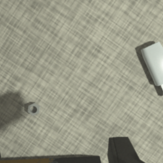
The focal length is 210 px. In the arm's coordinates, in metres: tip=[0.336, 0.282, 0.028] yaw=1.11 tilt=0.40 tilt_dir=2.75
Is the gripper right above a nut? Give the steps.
Nut: at (32, 112)
Going straight down, the gripper lands at: (64, 110)
Offset right in the picture ≈ -0.028 m
Offset up in the picture ≈ 0.000 m
Picture right, in the arm's axes = (cos(yaw), sin(yaw)) = (cos(1.11), sin(1.11)) = (0.445, 0.896)
Picture up, in the arm's axes = (-sin(yaw), cos(yaw)) = (-0.896, 0.445)
Move = offset right × picture right + offset up × picture up = -0.028 × (0.445, 0.896) + 0.000 × (-0.896, 0.445) = (-0.012, -0.025) m
Goal = tip + move = (0.336, 0.282) + (-0.012, -0.025) = (0.324, 0.257) m
Distance to move = √((-0.012)² + (-0.025)²) = 0.028 m
Lined up (within 0.02 m)? 0.028 ≥ 0.02, so no
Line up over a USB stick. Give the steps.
USB stick: at (160, 68)
Going straight down, the gripper lands at: (64, 110)
Offset right in the picture ≈ 0.081 m
Offset up in the picture ≈ 0.037 m
Picture right, in the arm's axes = (cos(yaw), sin(yaw)) = (cos(1.11), sin(1.11)) = (0.445, 0.896)
Picture up, in the arm's axes = (-sin(yaw), cos(yaw)) = (-0.896, 0.445)
Move = offset right × picture right + offset up × picture up = 0.081 × (0.445, 0.896) + 0.037 × (-0.896, 0.445) = (0.003, 0.089) m
Goal = tip + move = (0.336, 0.282) + (0.003, 0.089) = (0.339, 0.371) m
Distance to move = √(0.003² + 0.089²) = 0.089 m
Lined up already (within 0.02 m)? 0.089 ≥ 0.02, so no
